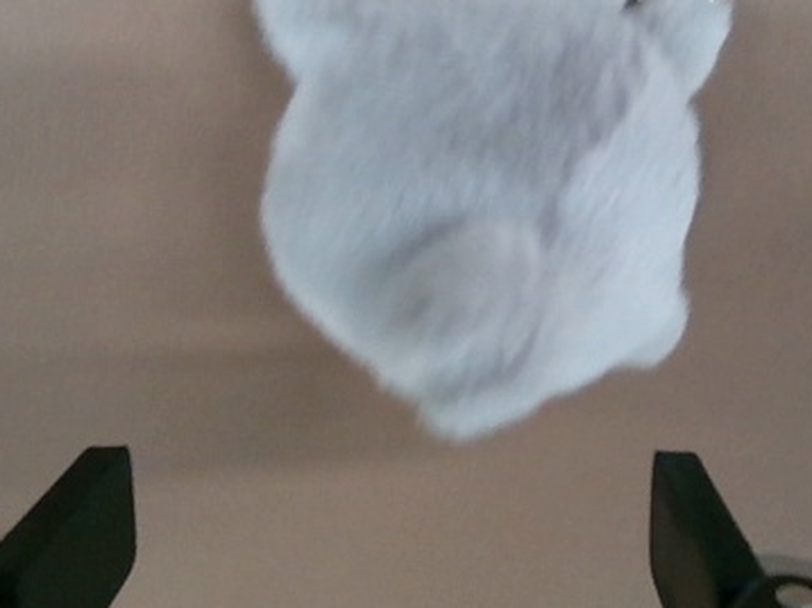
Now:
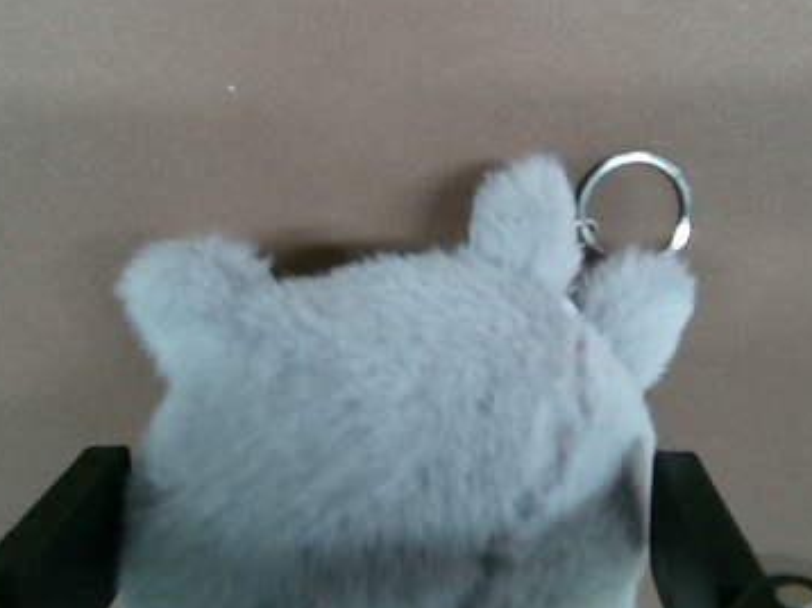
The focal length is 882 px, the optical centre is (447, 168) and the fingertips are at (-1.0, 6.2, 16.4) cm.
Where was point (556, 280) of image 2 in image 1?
out of view
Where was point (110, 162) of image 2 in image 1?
out of view
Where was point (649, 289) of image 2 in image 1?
[692, 9]
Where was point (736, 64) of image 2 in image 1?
out of view
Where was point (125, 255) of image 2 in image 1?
out of view
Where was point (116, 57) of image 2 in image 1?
out of view
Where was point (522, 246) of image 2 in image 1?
out of view
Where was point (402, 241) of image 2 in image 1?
out of view
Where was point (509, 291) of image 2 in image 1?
out of view
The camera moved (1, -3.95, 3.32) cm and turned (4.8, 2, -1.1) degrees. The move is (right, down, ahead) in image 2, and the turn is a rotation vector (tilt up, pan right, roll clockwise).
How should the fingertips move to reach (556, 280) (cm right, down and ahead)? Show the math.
Same point in image 1: out of view, so can't triangulate
Depth by eye ≈ 15.7 cm
Right of the camera = (x - centre x) · depth / focal length = (556 - 447) · 15.7 / 882 = 1.9 cm
Down from the camera = (y - centre y) · depth / focal length = (280 - 168) · 15.7 / 882 = 2.0 cm
From the fingertips = (right, down, depth) - fingertips = (1.9, 2.0, 15.7) - (-1.0, 6.2, 16.4) = (2.9, -4.2, -0.7) cm
Would the fingertips close on that exact spot? no
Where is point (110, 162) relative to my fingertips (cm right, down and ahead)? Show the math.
Same point in image 1: out of view, so can't triangulate
Depth by eye ≈ 17.2 cm
Right of the camera = (x - centre x) · depth / focal length = (110 - 447) · 17.2 / 882 = -6.6 cm
Down from the camera = (y - centre y) · depth / focal length = (162 - 168) · 17.2 / 882 = -0.1 cm
From the fingertips = (right, down, depth) - fingertips = (-6.6, -0.1, 17.2) - (-1.0, 6.2, 16.4) = (-5.6, -6.3, 0.8) cm
Would the fingertips close on that exact spot? no
